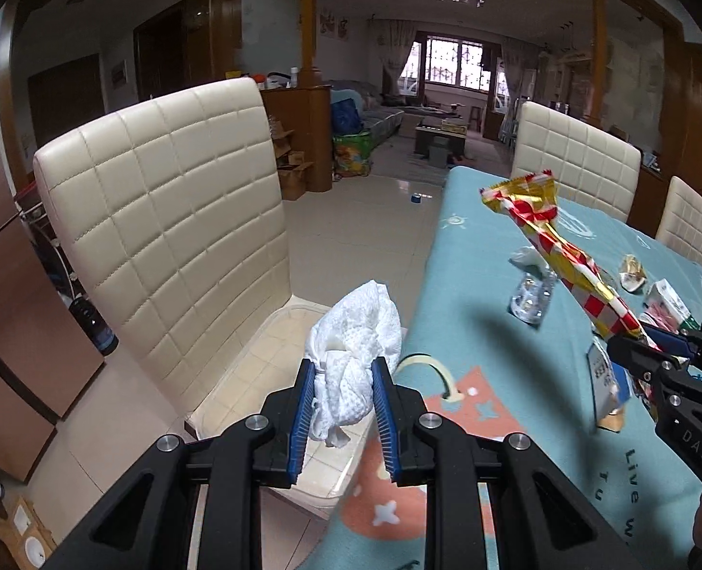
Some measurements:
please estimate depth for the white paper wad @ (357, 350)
13.1 cm
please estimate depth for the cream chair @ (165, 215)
33.9 cm
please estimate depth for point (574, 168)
57.4 cm
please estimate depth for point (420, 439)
7.2 cm
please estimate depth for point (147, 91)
213.7 cm
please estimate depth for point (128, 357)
104.6 cm
